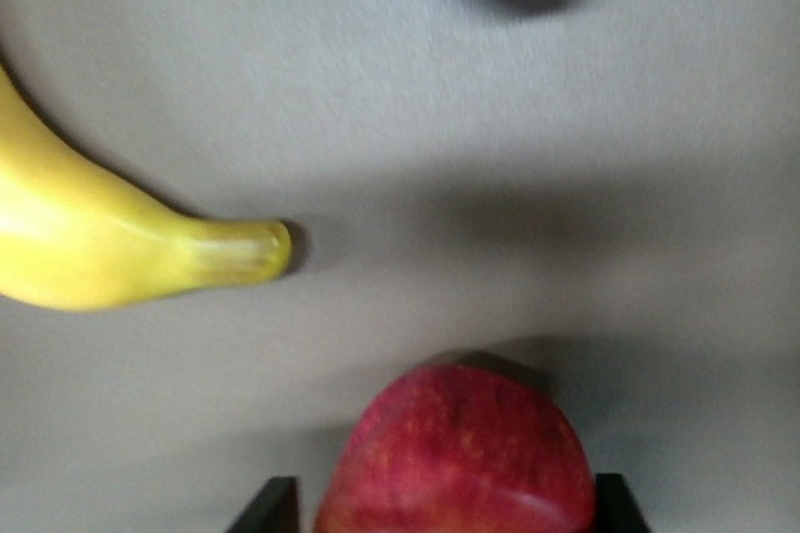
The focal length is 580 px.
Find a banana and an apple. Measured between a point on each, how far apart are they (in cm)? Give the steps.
Banana: at (87, 242), depth ≈ 14.8 cm
Apple: at (455, 520), depth ≈ 11.7 cm
Offset in the image plane ≈ 11.2 cm
Depth offset = 14.8 − 11.7 = 3.1 cm
Straight-line distance = √(offset in the image plane² + depth offset²) = √(11.2² + 3.1²) = 11.6 cm
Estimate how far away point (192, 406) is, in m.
0.185
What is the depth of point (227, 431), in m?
0.188
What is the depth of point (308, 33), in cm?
15.1
